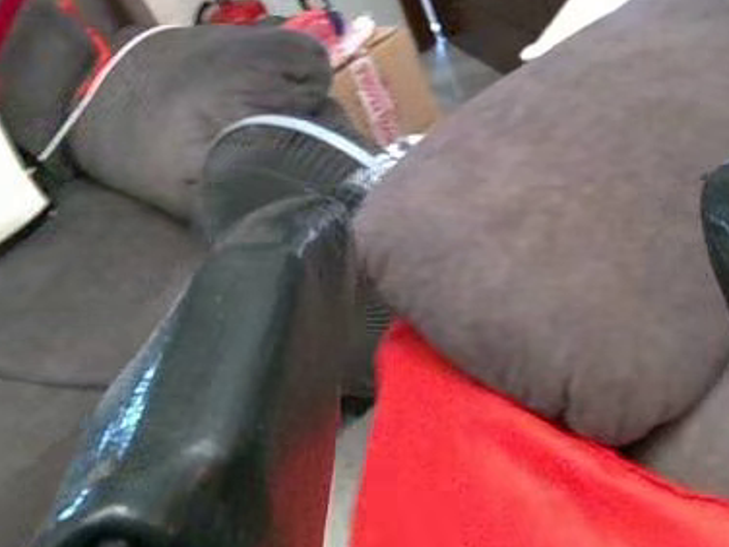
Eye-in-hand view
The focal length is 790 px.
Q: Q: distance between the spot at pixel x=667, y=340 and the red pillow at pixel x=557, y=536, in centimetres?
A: 13.7
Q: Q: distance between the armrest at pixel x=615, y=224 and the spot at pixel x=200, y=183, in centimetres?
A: 54.4
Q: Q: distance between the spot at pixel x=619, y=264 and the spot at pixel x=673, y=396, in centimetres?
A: 9.1
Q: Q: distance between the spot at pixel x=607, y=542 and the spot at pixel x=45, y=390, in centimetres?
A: 70.5
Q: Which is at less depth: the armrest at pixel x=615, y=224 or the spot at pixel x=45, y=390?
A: armrest at pixel x=615, y=224
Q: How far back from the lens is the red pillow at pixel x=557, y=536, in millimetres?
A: 457
